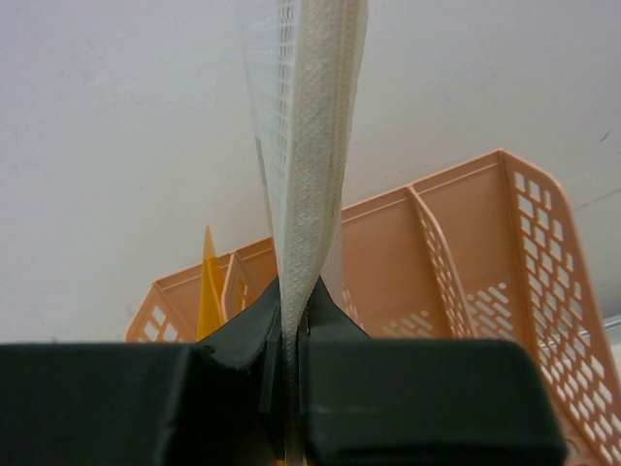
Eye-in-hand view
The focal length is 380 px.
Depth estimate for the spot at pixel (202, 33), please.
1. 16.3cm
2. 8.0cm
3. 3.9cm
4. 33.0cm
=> 4. 33.0cm
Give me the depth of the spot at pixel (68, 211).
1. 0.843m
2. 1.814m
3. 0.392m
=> 3. 0.392m
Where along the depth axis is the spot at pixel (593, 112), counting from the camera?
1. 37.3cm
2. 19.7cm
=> 1. 37.3cm
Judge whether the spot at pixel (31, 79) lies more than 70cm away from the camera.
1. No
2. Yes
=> 1. No
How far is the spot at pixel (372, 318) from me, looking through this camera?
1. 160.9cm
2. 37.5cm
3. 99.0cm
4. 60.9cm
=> 2. 37.5cm
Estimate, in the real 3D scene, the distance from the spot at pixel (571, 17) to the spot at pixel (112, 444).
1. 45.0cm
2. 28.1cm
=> 1. 45.0cm
